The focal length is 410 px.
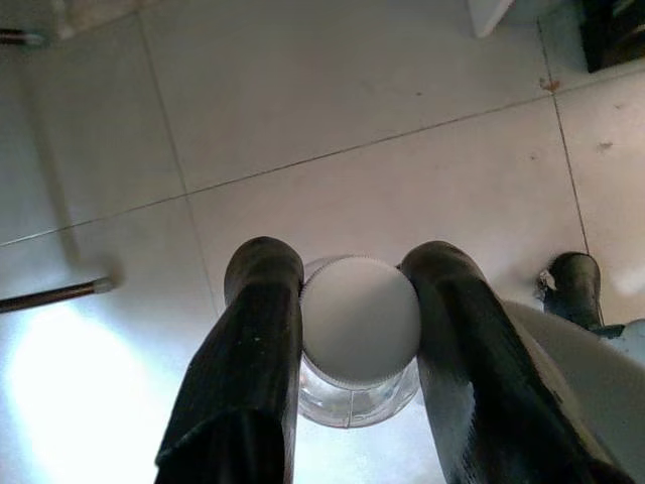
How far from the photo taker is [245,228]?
2.241 ft

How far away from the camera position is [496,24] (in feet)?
2.009

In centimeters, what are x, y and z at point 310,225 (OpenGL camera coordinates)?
(-2.4, 2.6, -66.5)

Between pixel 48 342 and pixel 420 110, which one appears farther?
pixel 48 342

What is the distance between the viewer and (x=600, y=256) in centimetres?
61.9

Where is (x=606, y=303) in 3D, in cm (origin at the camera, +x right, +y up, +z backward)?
(42.5, -9.3, -61.8)

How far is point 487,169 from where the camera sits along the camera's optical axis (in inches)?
24.82

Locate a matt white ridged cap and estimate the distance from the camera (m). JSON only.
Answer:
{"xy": [361, 319], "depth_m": 0.085}

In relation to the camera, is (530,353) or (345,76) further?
(345,76)

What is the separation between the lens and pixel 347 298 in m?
0.087

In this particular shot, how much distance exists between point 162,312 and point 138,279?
71 millimetres

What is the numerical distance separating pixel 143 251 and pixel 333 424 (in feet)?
2.238

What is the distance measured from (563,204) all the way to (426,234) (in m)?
0.212

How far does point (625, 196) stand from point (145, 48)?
0.815 metres

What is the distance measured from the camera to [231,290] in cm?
9.2

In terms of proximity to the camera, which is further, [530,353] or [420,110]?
[420,110]

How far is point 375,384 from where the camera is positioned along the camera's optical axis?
8.3cm

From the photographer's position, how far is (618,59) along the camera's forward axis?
0.577 metres
